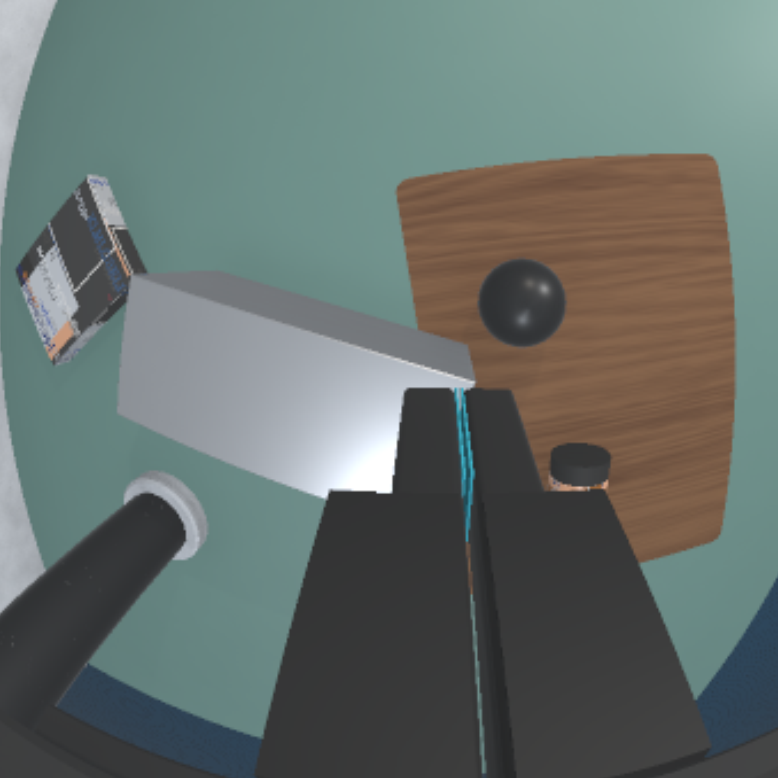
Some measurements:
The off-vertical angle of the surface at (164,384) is 90 deg.
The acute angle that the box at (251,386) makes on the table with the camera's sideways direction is 15 deg.
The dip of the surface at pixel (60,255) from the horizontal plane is 0 deg.
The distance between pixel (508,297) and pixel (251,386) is 150 mm.
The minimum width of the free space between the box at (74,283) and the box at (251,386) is 64 mm.
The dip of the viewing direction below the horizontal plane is 72 deg.
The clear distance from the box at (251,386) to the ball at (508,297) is 18 mm.
